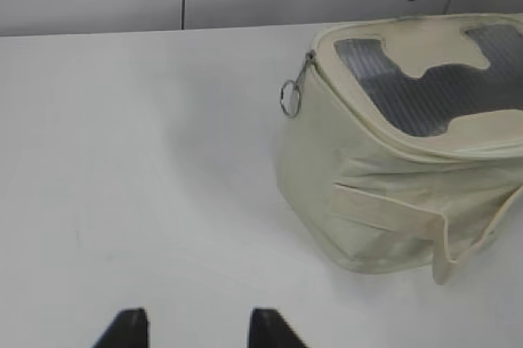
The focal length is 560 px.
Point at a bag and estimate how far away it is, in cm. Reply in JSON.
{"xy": [419, 127], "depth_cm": 35.4}
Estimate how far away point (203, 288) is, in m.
0.422
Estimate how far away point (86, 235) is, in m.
0.456
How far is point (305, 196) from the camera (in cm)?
44.8
